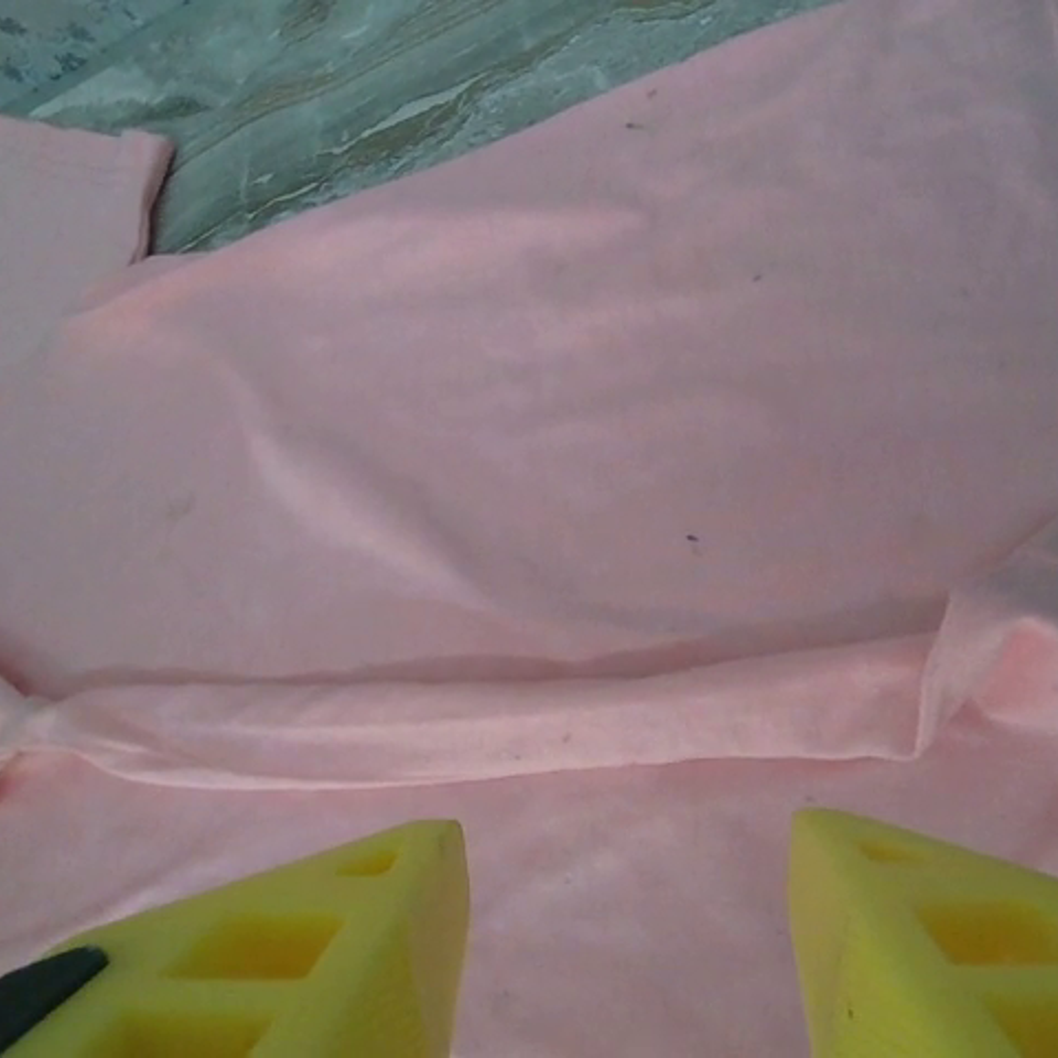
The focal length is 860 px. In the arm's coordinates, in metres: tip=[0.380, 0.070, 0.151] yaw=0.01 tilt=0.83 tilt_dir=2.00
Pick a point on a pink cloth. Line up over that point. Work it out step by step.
Pink cloth: at (730, 430)
Where the gripper would land: (847, 817)
Error right in the picture ≈ -0.022 m
Error up in the picture ≈ 0.104 m
Picture right, in the arm's axes = (cos(yaw), sin(yaw)) = (cos(0.01), sin(0.01)) = (1.000, 0.010)
Picture up, in the arm's axes = (-sin(yaw), cos(yaw)) = (-0.010, 1.000)
Move = error right * picture right + error up * picture up = -0.022 * (1.000, 0.010) + 0.104 * (-0.010, 1.000) = (-0.023, 0.104) m
Target = tip + move = (0.380, 0.070) + (-0.023, 0.104) = (0.357, 0.174) m
Length of the move = sqrt((-0.023)^2 + 0.104^2) = 0.107 m
Lined up before moving (within 0.02 m)? 0.107 >= 0.02, so no
